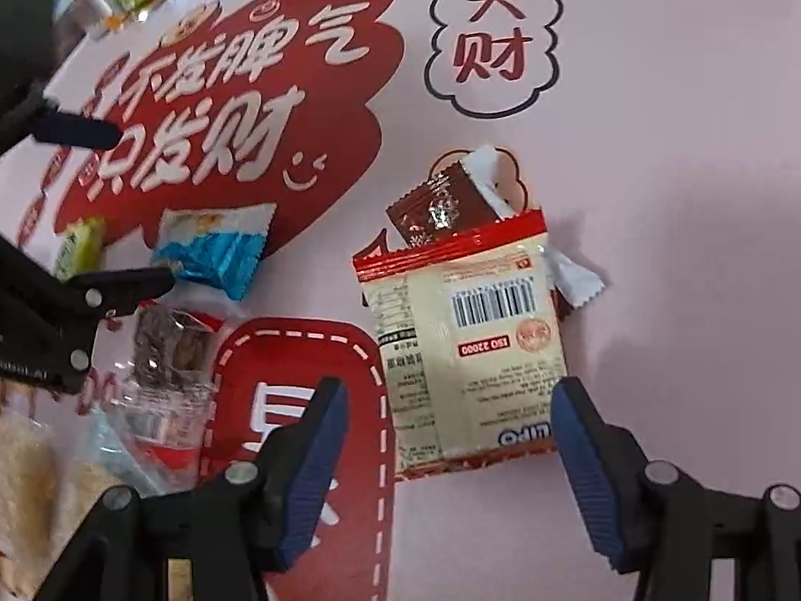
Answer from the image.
* **less depth (the pink printed tablecloth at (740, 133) vs the cream barcode snack packet):** the cream barcode snack packet
* **estimated width of the cream barcode snack packet:** 6 cm
